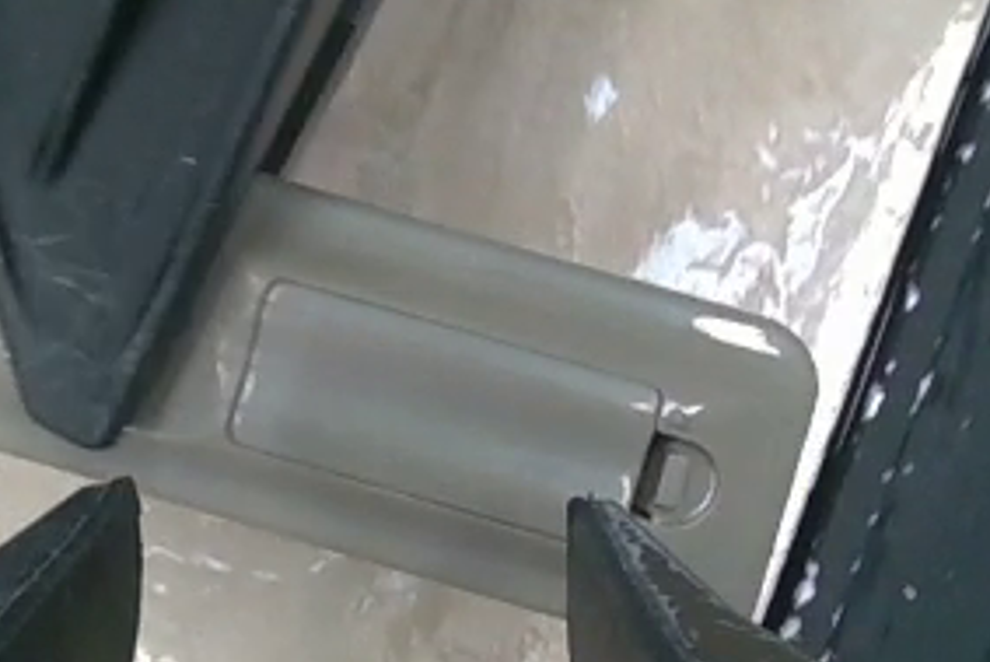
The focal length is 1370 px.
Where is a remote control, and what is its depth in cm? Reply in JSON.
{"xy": [439, 415], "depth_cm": 18.1}
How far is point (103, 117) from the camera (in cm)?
17.3
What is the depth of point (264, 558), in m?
0.291
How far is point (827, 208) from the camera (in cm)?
29.3
